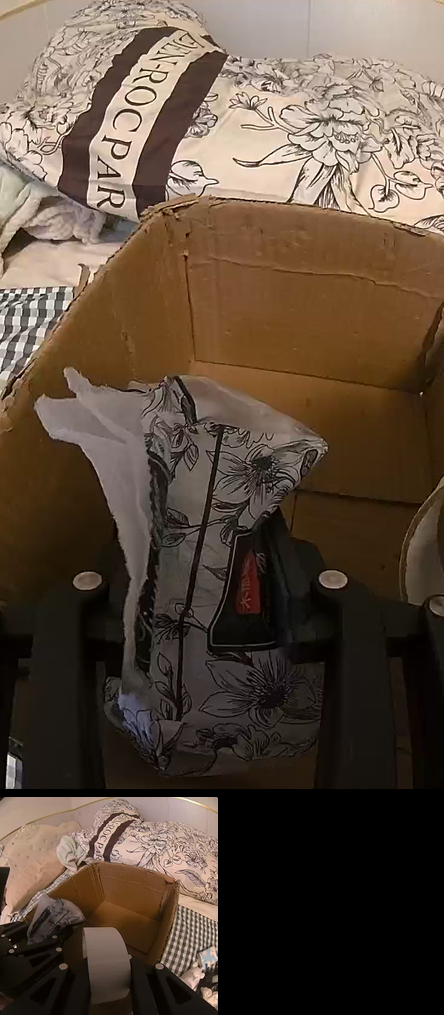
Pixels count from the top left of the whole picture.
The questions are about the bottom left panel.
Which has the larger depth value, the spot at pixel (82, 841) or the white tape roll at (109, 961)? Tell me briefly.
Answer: Farther: the spot at pixel (82, 841)
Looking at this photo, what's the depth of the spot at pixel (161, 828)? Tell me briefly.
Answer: 13.5 inches, roughly.
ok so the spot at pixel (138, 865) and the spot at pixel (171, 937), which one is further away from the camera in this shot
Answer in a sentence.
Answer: The spot at pixel (138, 865) is farther.
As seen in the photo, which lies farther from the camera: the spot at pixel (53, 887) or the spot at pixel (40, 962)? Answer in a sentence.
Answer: The spot at pixel (53, 887) is the more distant one.
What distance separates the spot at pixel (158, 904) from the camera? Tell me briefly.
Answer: Looks like 9.2 inches.
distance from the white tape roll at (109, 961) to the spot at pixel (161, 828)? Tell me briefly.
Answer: 21.8 inches or so.
